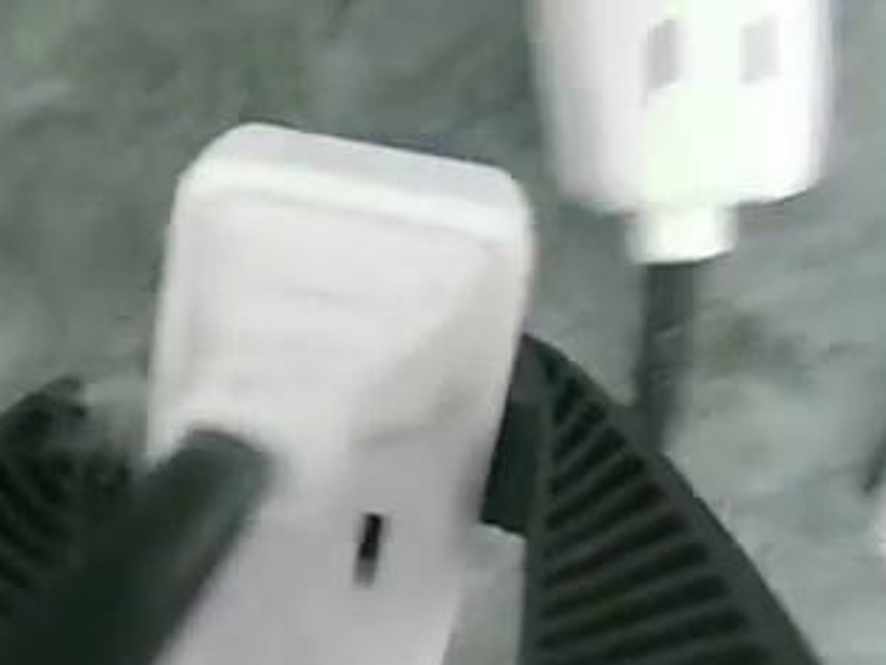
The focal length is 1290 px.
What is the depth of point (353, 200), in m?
0.11
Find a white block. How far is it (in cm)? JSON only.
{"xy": [347, 268], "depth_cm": 11.0}
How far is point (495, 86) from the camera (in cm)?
16.3
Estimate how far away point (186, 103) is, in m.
0.16
